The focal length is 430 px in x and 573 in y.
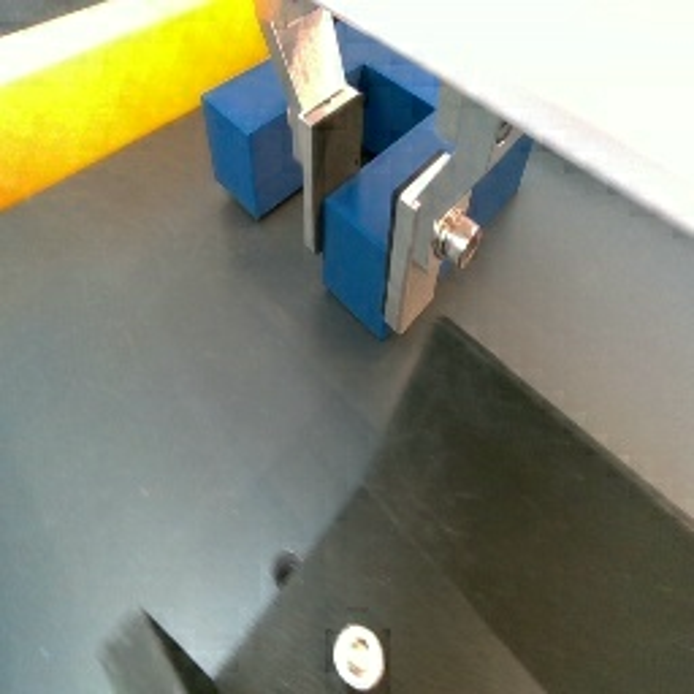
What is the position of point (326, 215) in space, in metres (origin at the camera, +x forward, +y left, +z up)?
(0.153, 0.004, 0.036)

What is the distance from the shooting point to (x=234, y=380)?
5.62 inches

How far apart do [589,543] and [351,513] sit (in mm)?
55

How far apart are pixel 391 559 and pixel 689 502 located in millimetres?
90

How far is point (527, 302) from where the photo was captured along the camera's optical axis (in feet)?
0.53

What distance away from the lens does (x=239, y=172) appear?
0.609 ft

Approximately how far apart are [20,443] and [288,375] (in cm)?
8.5

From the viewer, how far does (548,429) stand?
0.301ft

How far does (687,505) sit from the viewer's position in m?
0.12

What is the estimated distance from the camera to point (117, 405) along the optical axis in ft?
0.45

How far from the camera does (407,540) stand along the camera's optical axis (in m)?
0.11

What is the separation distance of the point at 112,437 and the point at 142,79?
146mm

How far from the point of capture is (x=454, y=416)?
103 mm

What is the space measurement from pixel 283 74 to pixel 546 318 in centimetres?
11.3

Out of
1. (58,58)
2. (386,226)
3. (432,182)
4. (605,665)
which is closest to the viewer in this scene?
(605,665)

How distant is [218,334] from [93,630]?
0.08 metres

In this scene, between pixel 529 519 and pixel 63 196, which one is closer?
pixel 529 519

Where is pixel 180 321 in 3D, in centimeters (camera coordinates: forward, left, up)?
(15.6, 5.8, 0.8)

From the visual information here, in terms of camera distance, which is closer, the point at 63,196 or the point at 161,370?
the point at 161,370

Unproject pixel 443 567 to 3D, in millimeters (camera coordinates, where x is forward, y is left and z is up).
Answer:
(105, -26, -41)

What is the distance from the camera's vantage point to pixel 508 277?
0.552 feet

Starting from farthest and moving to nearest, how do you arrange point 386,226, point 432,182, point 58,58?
point 58,58
point 386,226
point 432,182
